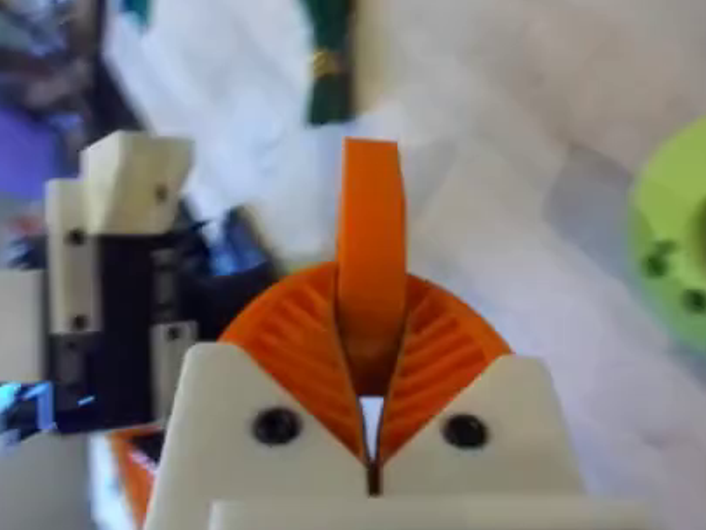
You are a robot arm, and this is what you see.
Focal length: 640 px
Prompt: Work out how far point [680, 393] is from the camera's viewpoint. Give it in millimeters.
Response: 249

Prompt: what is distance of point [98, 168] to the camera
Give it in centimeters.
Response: 29.0

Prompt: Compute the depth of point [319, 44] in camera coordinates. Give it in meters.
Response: 0.406

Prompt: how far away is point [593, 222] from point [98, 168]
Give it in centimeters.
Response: 22.1

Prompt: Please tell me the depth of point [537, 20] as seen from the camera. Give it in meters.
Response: 0.288

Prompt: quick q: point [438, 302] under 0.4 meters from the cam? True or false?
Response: true

